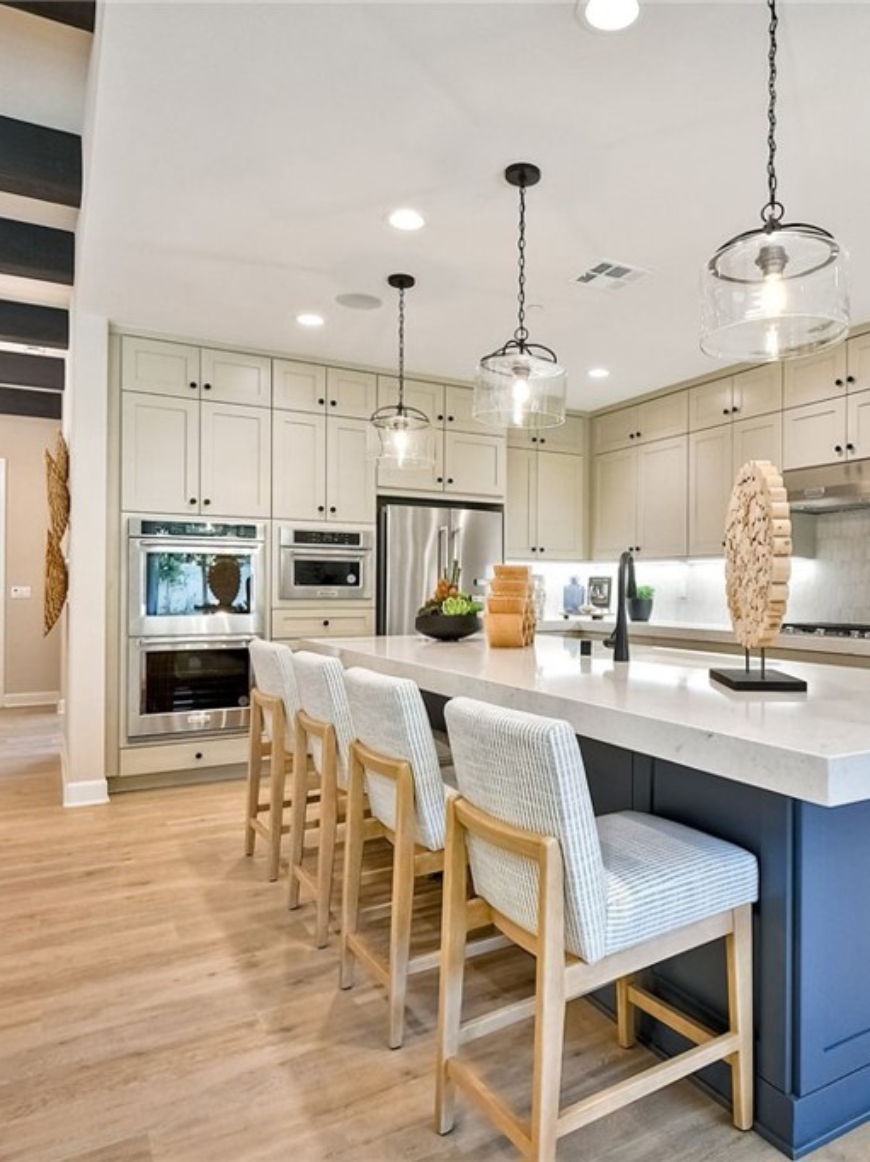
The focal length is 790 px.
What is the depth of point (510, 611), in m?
2.953
